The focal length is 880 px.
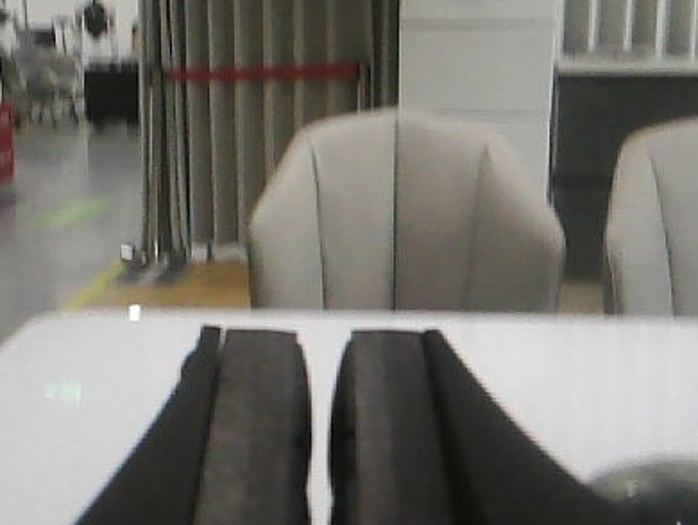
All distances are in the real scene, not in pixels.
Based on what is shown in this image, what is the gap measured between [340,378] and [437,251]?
1.243 m

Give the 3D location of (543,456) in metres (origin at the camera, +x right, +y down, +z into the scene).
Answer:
(0.019, 0.019, 0.090)

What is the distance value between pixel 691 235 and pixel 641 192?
0.105 metres

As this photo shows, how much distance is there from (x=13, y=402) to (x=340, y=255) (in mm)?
710

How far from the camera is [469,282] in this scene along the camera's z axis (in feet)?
4.352

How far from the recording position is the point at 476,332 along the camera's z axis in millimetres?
867

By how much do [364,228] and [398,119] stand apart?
18.8 cm

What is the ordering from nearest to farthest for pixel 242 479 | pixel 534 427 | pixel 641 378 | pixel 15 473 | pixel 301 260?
pixel 242 479
pixel 15 473
pixel 534 427
pixel 641 378
pixel 301 260

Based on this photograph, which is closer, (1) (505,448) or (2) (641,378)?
(1) (505,448)

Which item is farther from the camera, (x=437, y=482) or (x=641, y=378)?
(x=641, y=378)

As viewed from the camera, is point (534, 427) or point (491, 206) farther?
point (491, 206)

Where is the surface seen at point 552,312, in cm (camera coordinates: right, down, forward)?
(28.6, 6.9, 126.1)

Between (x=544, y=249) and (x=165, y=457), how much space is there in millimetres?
1207

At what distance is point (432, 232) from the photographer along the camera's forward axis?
134.5 cm

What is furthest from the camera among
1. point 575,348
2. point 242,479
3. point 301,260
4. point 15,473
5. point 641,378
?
point 301,260

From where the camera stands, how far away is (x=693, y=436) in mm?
663

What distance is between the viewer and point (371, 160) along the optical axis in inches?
53.29

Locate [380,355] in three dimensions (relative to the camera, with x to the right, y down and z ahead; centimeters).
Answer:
(0.4, 1.1, 10.8)

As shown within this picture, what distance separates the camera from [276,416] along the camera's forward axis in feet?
0.316

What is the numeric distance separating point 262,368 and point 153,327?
0.767 meters

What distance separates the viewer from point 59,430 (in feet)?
2.075

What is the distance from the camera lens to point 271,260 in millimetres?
1249

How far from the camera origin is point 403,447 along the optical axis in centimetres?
9.4
